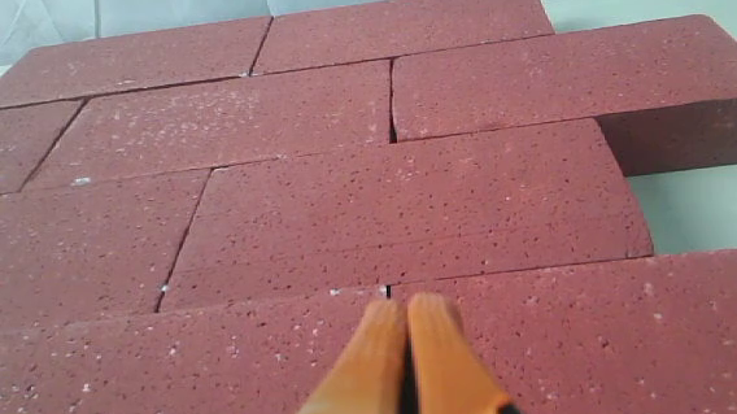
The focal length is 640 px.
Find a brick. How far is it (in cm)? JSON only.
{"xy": [497, 13], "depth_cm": 52.7}
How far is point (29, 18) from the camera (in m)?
0.71
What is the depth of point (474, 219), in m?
0.33
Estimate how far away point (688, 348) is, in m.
0.25
